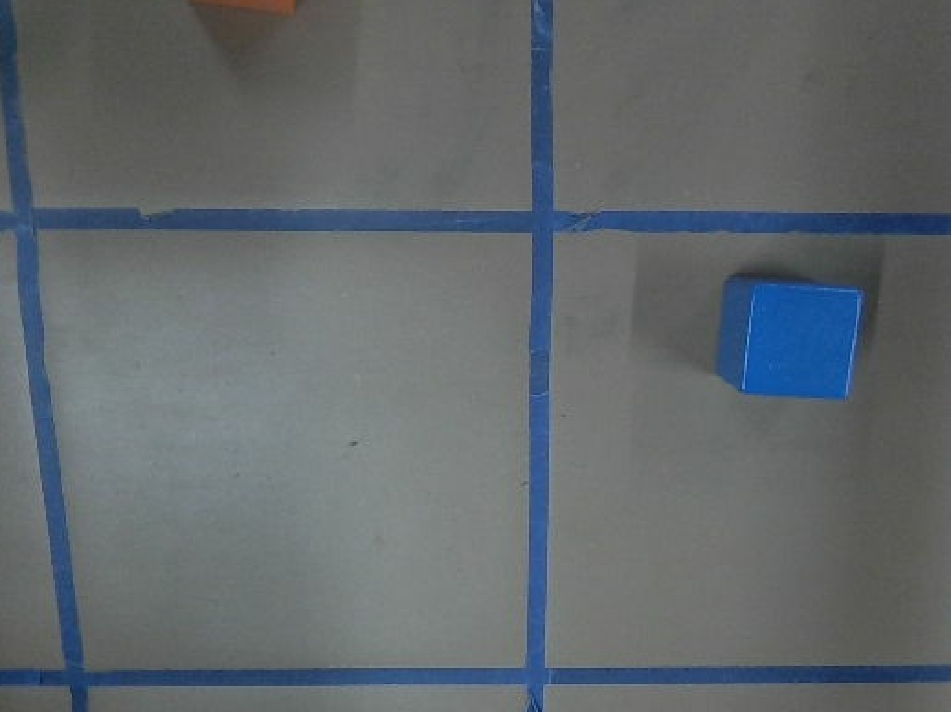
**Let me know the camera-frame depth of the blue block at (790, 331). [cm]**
37.6

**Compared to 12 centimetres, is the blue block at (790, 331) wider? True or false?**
false

